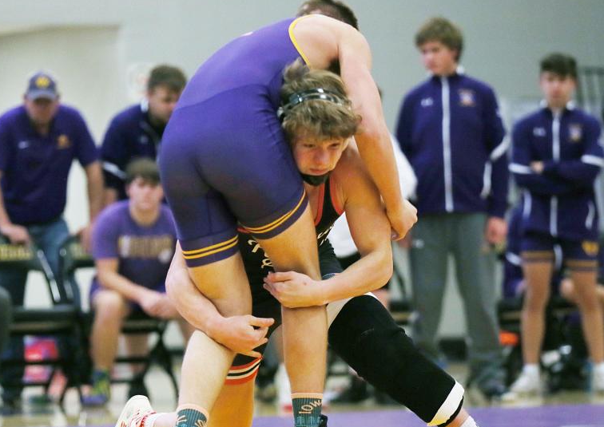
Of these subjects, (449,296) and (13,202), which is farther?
(449,296)

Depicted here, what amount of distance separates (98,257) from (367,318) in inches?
291

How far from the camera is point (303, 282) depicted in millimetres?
6156

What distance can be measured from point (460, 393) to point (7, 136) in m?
8.84

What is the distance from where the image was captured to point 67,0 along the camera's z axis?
20.5 meters

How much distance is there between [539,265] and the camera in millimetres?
14588

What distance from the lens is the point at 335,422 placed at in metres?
11.0

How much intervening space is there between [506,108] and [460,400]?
1731cm

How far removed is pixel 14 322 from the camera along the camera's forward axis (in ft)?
45.8

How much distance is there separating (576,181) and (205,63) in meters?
8.54

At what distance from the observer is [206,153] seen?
5955 millimetres

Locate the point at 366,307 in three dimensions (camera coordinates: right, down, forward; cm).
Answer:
(17, 25, 675)

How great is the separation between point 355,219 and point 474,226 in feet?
24.6

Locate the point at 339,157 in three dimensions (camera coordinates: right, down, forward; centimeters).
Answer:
(9, -14, 628)

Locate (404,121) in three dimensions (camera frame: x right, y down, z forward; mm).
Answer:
(591, -529, 14602)

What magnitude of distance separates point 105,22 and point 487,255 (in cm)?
685

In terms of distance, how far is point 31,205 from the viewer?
1508 centimetres

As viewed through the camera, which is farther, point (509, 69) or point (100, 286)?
point (509, 69)

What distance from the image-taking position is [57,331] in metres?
14.2

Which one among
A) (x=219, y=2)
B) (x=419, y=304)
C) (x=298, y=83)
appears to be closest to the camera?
(x=298, y=83)

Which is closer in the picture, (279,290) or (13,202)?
(279,290)

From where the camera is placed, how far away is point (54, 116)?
15219mm

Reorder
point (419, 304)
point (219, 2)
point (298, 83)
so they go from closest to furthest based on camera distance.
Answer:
point (298, 83), point (419, 304), point (219, 2)
